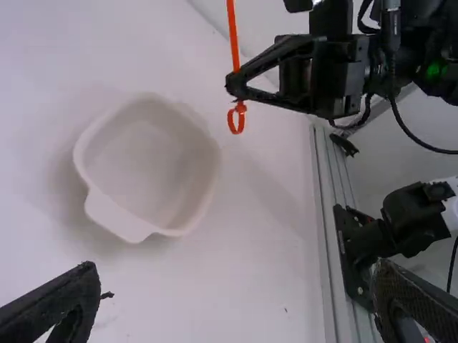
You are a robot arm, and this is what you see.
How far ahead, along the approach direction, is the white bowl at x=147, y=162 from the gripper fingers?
9.7 inches
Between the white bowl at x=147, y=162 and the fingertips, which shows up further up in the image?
The white bowl at x=147, y=162
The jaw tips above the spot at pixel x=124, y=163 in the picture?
No
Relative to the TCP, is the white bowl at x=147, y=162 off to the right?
No
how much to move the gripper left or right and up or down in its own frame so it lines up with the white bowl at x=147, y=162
Left 4.3 inches and down 2.6 inches
